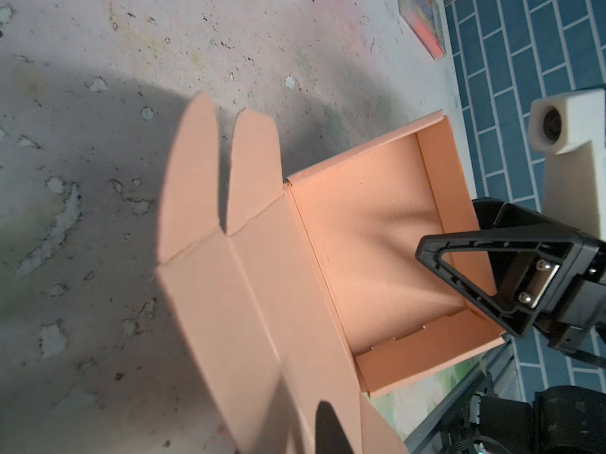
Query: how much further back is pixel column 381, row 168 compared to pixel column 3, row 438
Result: 131 mm
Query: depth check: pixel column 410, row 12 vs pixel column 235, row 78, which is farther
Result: pixel column 410, row 12
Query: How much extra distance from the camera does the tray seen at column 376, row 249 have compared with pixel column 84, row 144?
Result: 100 mm
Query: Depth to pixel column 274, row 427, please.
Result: 76 mm
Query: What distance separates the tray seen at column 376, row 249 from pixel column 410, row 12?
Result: 423 mm
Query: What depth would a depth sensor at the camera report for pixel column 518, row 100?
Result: 675 mm
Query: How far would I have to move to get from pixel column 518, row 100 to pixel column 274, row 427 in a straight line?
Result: 809 mm
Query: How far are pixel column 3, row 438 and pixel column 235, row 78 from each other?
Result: 208 mm
